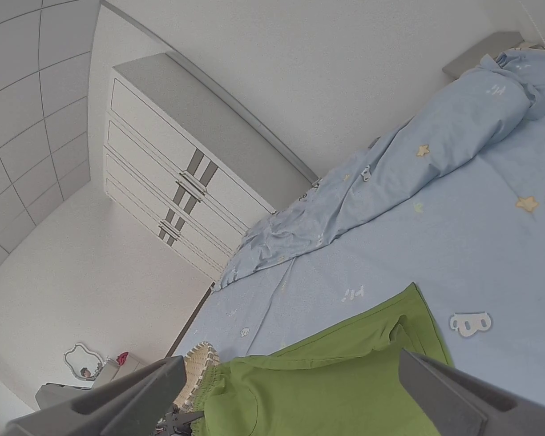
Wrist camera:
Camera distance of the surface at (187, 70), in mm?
1612 millimetres
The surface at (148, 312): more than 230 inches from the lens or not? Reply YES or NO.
NO
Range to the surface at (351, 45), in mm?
1120 millimetres
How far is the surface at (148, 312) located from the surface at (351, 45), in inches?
145.6 inches
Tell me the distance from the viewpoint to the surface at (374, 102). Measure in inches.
49.9 inches
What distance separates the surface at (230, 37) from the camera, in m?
1.349 metres
